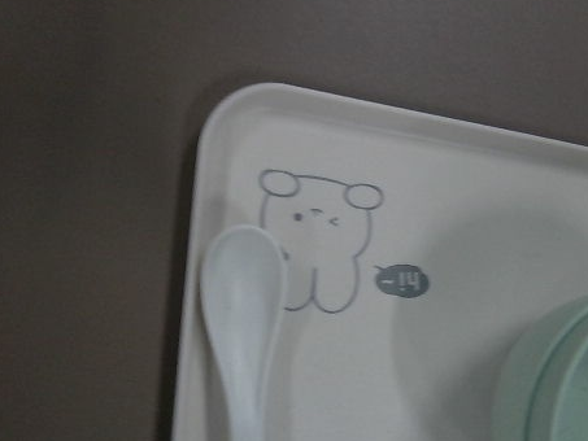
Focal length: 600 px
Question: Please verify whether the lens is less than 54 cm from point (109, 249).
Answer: yes

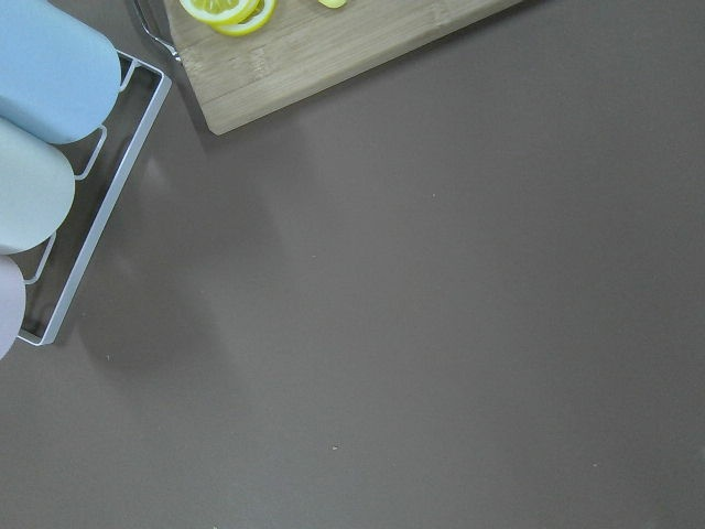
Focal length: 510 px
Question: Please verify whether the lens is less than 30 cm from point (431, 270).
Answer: no

